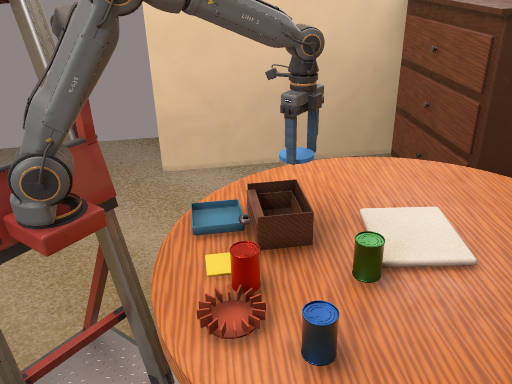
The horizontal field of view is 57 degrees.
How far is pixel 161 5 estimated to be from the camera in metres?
0.938

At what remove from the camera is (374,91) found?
3.411 metres

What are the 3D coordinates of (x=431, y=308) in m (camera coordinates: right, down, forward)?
(0.340, 0.226, 0.921)

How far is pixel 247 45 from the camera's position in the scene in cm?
313.7

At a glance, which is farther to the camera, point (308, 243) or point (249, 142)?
point (249, 142)

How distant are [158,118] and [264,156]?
0.810m

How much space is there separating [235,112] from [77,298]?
1.690 m

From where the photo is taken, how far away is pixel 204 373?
792mm

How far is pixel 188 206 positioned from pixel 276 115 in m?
0.950

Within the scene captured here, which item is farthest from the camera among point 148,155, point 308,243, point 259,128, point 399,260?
point 148,155

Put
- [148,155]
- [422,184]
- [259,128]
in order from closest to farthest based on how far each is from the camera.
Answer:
[422,184]
[259,128]
[148,155]

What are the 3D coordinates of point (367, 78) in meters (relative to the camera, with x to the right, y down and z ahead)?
(0.788, -0.803, 3.360)

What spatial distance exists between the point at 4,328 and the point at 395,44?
287.7cm

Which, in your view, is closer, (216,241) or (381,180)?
(216,241)

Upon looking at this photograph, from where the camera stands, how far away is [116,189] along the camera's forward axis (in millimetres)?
3200

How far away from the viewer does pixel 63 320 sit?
2.056 meters

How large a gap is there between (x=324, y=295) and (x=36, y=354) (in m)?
1.433

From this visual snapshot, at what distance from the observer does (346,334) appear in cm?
86.4

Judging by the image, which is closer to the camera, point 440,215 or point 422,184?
point 440,215

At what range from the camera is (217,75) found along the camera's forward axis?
10.484ft

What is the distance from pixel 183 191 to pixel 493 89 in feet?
6.246

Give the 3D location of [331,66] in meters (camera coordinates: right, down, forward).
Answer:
(0.522, -0.867, 3.284)

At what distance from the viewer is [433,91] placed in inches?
111.68
